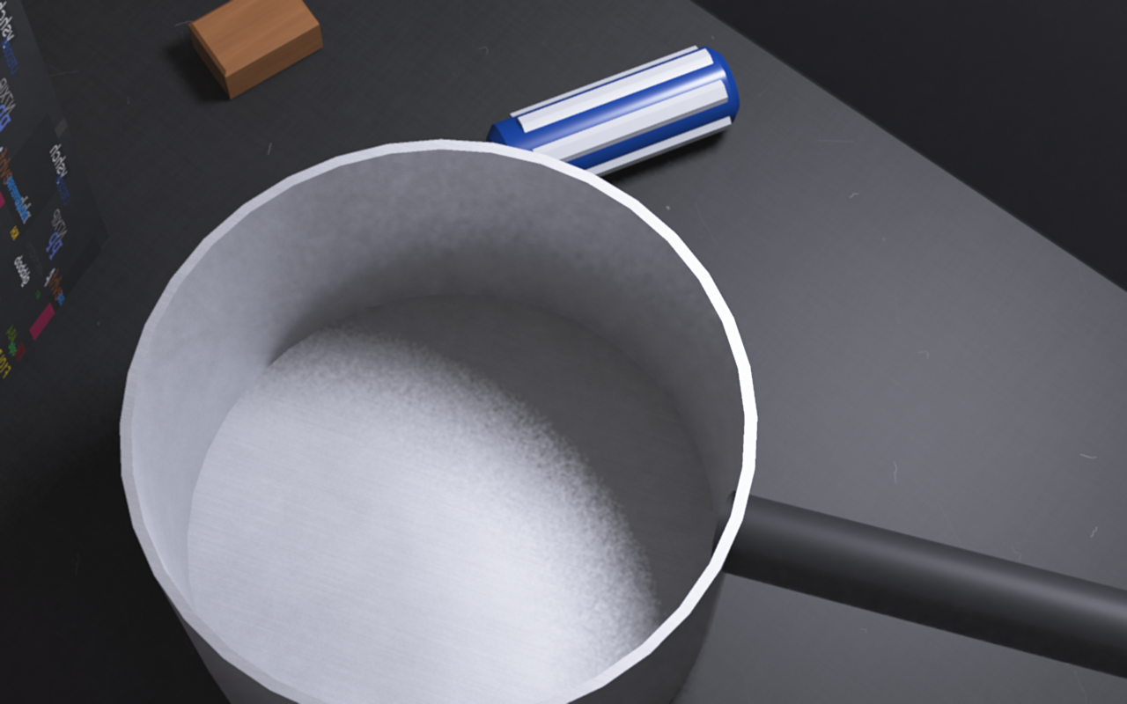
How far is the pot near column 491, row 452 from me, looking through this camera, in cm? Around 76.0 centimeters.
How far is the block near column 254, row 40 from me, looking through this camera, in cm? Around 80.2 centimeters.
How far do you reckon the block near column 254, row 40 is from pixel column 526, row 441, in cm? Around 16.0 centimeters.
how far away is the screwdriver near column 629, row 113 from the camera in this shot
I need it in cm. Around 78.1 centimeters.
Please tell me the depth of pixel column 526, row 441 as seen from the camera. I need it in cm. Around 76.1 centimeters.
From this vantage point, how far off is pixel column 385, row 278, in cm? Around 76.5 centimeters.
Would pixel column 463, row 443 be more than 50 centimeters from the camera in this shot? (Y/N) Y.
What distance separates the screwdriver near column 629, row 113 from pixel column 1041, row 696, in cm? Around 21.8 centimeters.
